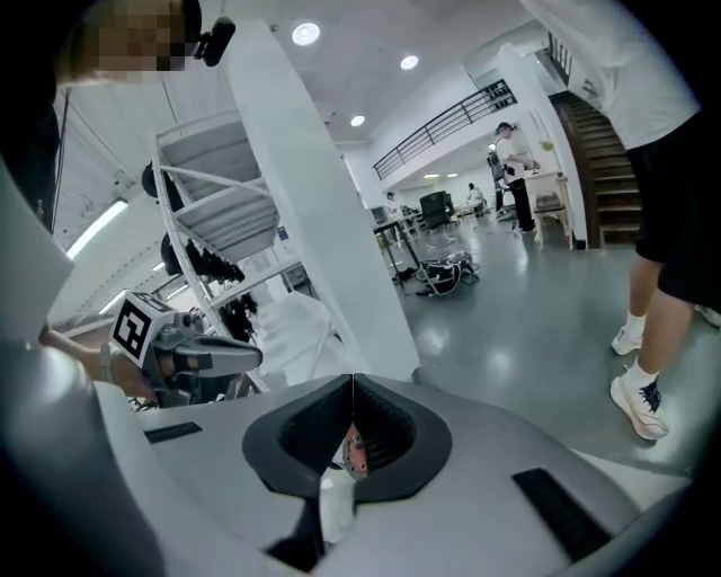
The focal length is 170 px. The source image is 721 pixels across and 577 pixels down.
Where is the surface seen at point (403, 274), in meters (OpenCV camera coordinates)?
(0.639, -0.173, 2.304)

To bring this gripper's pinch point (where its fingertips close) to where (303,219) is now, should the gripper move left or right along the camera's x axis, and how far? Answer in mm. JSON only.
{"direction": "left", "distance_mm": 172}

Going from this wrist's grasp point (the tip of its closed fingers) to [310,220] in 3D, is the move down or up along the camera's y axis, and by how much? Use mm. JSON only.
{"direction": "up", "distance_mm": 276}

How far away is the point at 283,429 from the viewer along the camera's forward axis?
0.05 metres

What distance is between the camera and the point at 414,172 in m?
5.22

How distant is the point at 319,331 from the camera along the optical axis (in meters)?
0.99

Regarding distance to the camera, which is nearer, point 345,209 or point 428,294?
point 345,209

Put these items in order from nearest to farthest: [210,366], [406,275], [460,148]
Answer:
1. [210,366]
2. [406,275]
3. [460,148]

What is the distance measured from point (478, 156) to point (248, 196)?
619.9cm

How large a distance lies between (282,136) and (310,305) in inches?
50.74

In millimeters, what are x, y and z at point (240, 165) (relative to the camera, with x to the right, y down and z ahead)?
(-915, -952, 1001)

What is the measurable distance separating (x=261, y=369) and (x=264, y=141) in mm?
1027

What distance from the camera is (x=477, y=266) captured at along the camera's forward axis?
5.316 ft

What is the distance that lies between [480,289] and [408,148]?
20.068 ft

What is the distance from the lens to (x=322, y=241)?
561mm

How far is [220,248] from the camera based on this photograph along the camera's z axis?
4.291 ft

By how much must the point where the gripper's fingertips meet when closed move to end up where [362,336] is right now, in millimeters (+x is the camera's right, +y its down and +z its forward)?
(24, 138, 535)

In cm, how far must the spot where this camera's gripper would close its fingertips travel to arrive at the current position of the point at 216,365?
16.3

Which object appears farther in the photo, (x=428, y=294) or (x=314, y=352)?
(x=428, y=294)

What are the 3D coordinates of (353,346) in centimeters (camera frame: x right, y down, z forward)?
(-1.9, 25.1, 69.2)

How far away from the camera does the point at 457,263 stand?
132.2 cm

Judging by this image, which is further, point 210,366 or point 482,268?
point 482,268

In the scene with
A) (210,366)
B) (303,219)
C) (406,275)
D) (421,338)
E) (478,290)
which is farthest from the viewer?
(406,275)

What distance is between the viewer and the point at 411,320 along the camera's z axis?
1.27 m

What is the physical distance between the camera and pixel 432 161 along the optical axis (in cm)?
454.1

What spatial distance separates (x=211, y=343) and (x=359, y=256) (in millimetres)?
529

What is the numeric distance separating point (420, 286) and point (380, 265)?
4.157 ft
